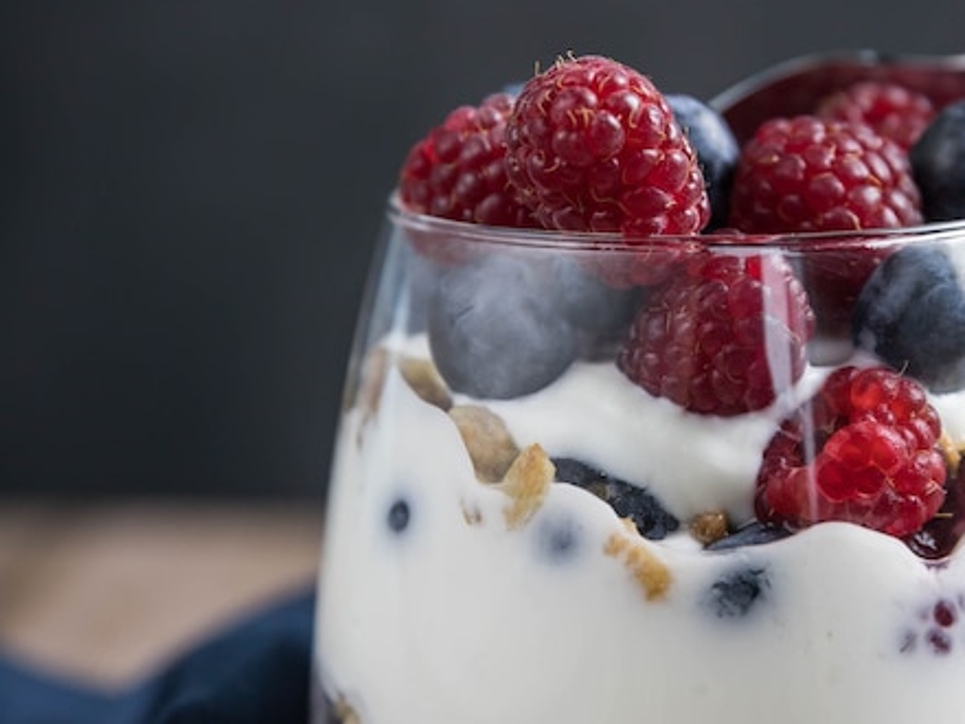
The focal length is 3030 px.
1. what depth is the dark blueberry @ [939, 312] at
a) 7 inches
b) 12 inches
c) 5 inches
b
2. Estimate depth: the spot at [391, 532].
a) 26 inches
b) 13 inches
c) 52 inches
d) 106 inches
b
3. Estimate depth: the red raspberry on top @ [604, 154].
a) 6 inches
b) 12 inches
c) 24 inches
d) 3 inches
b
4. distance from camera to the white yogurt layer @ [764, 683]?
a) 12 inches
b) 7 inches
a
5. The spot at [891, 115] closer than 23 inches to the lens?
a) Yes
b) No
a
6. does the camera sit more than 8.7 inches from the spot at [602, 578]
a) Yes
b) No
a
